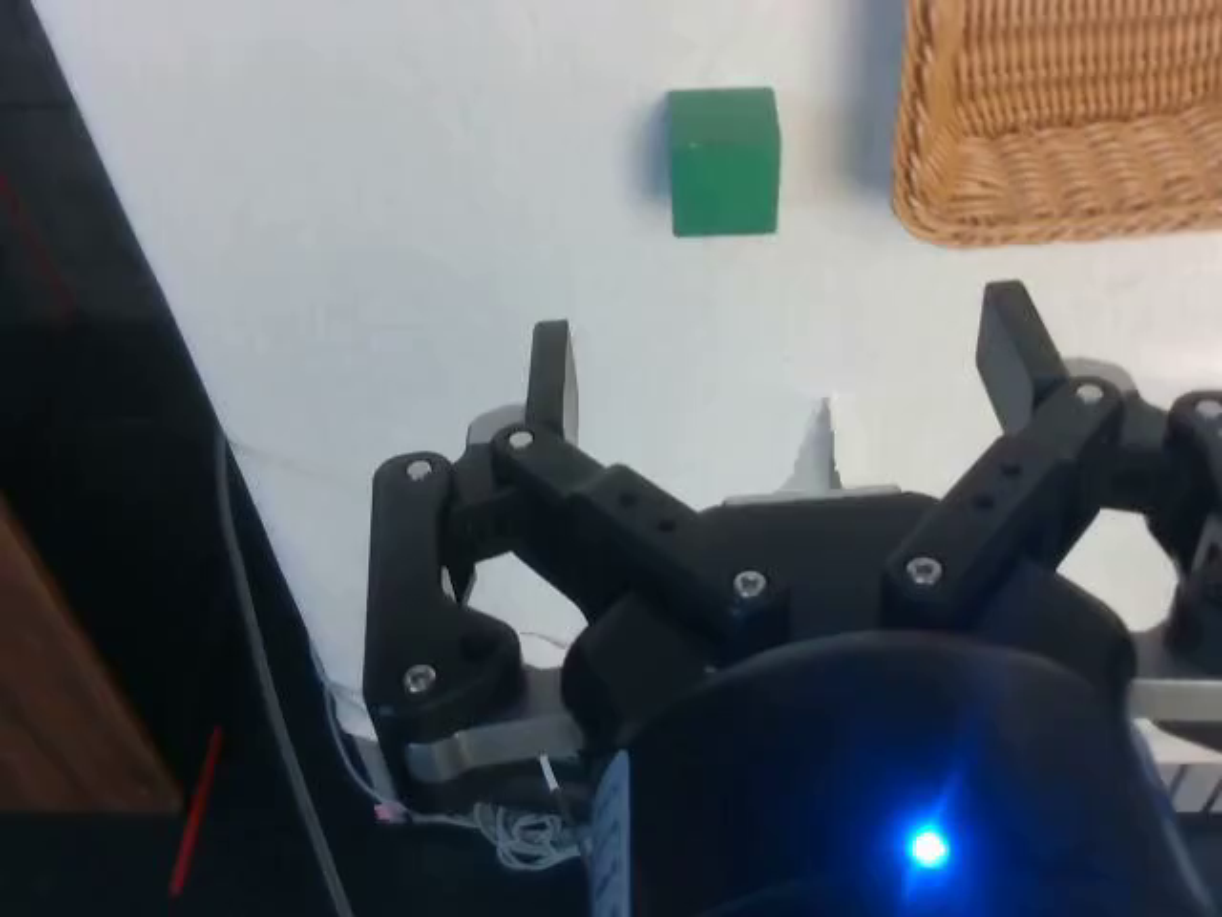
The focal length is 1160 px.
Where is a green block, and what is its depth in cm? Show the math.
Pixel: (722, 128)
Opposite edges: (724, 88), (724, 234)
Apparent size = 234 - 88 = 146 px
True size ≈ 6.7 cm
Distance from the camera = focal length * true size / apparent size = 1160 * 6.7 / 146 = 53.2 cm
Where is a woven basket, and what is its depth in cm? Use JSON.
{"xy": [1062, 119], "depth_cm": 54.9}
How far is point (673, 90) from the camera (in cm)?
55.5
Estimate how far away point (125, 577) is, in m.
1.668
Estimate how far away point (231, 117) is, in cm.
57.2
